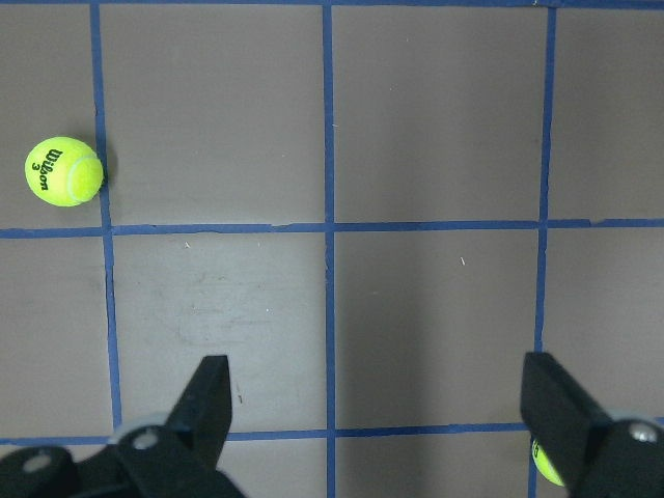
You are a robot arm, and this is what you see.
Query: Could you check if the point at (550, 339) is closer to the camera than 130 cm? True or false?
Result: True.
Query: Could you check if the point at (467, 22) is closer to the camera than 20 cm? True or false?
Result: False.
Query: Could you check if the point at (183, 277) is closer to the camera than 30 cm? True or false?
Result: False.
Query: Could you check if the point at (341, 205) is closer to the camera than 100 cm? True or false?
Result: True.
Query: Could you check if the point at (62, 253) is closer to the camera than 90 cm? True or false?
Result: True.
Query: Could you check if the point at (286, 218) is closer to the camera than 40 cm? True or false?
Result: False.
